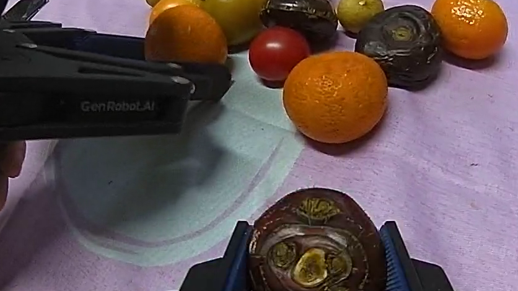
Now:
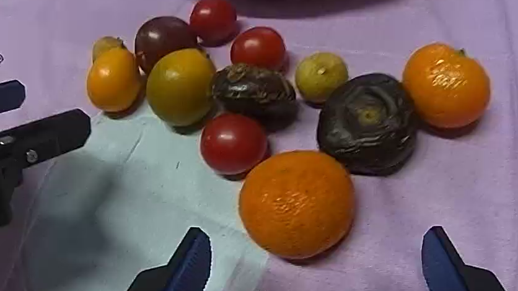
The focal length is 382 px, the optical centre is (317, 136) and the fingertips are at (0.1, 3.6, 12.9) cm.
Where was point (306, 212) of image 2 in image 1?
[347, 87]
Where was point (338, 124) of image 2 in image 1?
[374, 39]
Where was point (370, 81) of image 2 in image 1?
[403, 9]
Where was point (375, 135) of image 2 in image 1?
[406, 48]
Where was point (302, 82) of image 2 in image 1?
[344, 12]
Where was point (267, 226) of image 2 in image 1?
[310, 99]
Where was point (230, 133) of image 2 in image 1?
[278, 42]
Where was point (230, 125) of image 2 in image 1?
[279, 35]
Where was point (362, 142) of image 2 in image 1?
[395, 52]
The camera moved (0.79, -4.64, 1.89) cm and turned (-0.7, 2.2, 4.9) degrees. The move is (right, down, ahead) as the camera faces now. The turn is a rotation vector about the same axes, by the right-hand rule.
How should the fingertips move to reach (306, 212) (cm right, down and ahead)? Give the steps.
Same point in image 1: (347, 87)
Lens distortion: small
Without the rotation = (347, 87) rotated by (0.7, -2.2, -4.9) degrees = (328, 81)
Shift in y = 81 - 212 = -131 px
Pixels from centre = 81 - 136 = -55 px
Depth = (focal length × move down - pixels from centre × move ahead) / shift = (382 × (-4.64) - (-55) × 1.89) / (-131) = (-1772.48 - (-103.95)) / (-131) = -1668.53 / (-131) = 12.7 cm
Right of the camera = (x - centre x) × depth / focal length = (306 - 317) × 12.7 / 382 = -0.4 cm
Down from the camera = (y - centre y) × depth / focal length = (212 - 136) × 12.7 / 382 = 2.5 cm
From the fingertips = (right, down, depth) - fingertips = (-0.4, 2.5, 12.7) - (0.1, 3.6, 12.9) = (-0.5, -1.1, -0.2) cm
Would the fingertips close on that exact spot? maybe
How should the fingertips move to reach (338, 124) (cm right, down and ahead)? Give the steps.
Same point in image 1: (374, 39)
Lens distortion: small
Without the rotation = (374, 39) rotated by (0.7, -2.2, -4.9) degrees = (351, 31)
Shift in y = 31 - 124 = -93 px
Pixels from centre = 31 - 136 = -105 px
Depth = (focal length × move down - pixels from centre × move ahead) / shift = (382 × (-4.64) - (-105) × 1.89) / (-93) = (-1772.48 - (-198.45)) / (-93) = -1574.03 / (-93) = 16.9 cm
Right of the camera = (x - centre x) × depth / focal length = (338 - 317) × 16.9 / 382 = 0.9 cm
Down from the camera = (y - centre y) × depth / focal length = (124 - 136) × 16.9 / 382 = -0.5 cm
From the fingertips = (right, down, depth) - fingertips = (0.9, -0.5, 16.9) - (0.1, 3.6, 12.9) = (0.8, -4.1, 4.0) cm
Would the fingertips close on that exact spot? no
